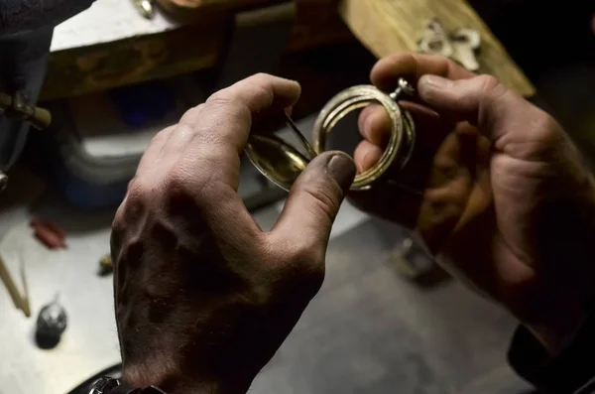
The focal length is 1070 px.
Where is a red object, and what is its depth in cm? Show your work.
Pixel: (49, 233)
Endpoints: (31, 218), (65, 247)
Size in the image = sqrt((65 - 31)^2 + (247 - 218)^2) = 45 px
True size ≈ 2.7 cm
Depth = focal length * true size / size in the image = 1070 * 2.7 / 45 = 64.2 cm
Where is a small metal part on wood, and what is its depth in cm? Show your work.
Pixel: (451, 44)
Endpoints: (423, 34), (475, 52)
Size in the image = sqrt((475 - 423)^2 + (52 - 34)^2) = 55 px
True size ≈ 3.2 cm
Depth = focal length * true size / size in the image = 1070 * 3.2 / 55 = 62.3 cm
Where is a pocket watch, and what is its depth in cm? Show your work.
Pixel: (330, 114)
Endpoints: (253, 162), (412, 118)
Size in the image = sqrt((412 - 253)^2 + (162 - 118)^2) = 165 px
True size ≈ 8.1 cm
Depth = focal length * true size / size in the image = 1070 * 8.1 / 165 = 52.5 cm
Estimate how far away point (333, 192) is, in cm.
44.4
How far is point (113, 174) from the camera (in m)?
0.65
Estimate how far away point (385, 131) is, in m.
0.54
